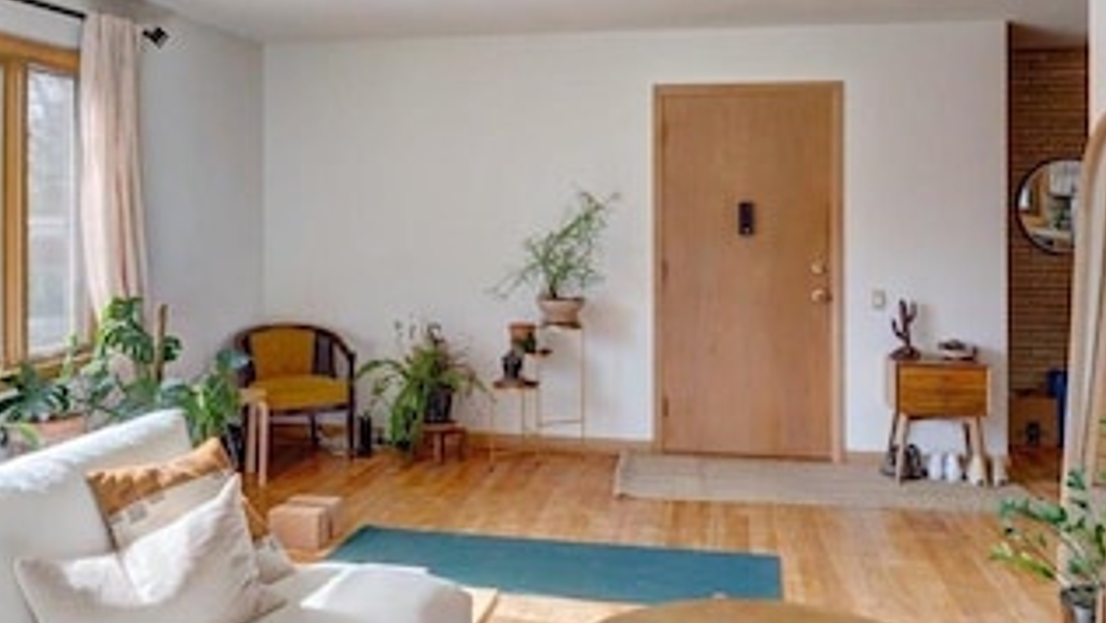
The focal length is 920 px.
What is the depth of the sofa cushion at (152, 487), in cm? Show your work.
Edge pixels: (99, 515), (232, 460)
True span: about 34.2 cm
Span in the image = sqrt((232 - 99)^2 + (515 - 460)^2) = 144 px
Distance from the camera = focal length * true span / span in the image = 920 * 34.2 / 144 = 218.5 cm
